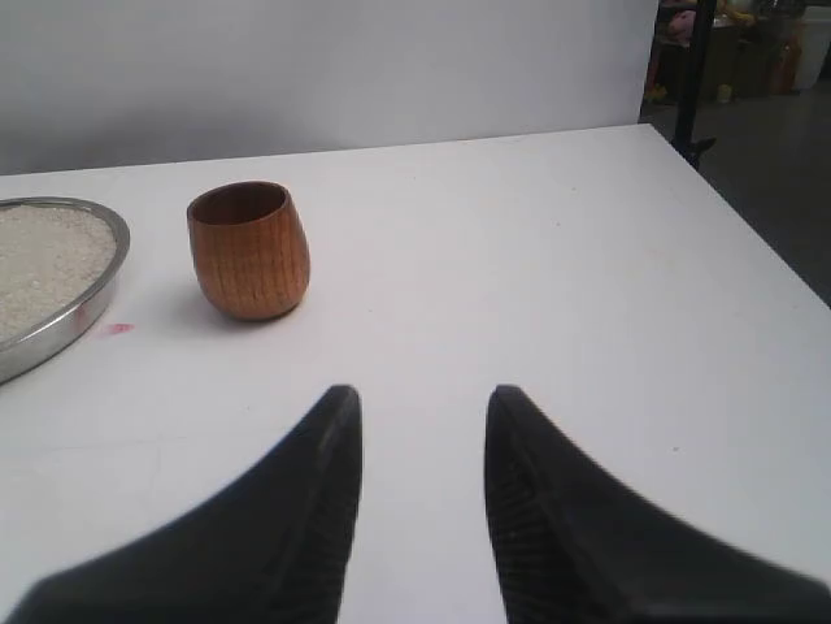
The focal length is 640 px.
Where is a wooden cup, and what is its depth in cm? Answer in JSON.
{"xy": [249, 250], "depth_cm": 39.7}
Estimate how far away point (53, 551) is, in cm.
30.3
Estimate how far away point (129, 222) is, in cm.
57.3
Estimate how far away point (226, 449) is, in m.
0.350
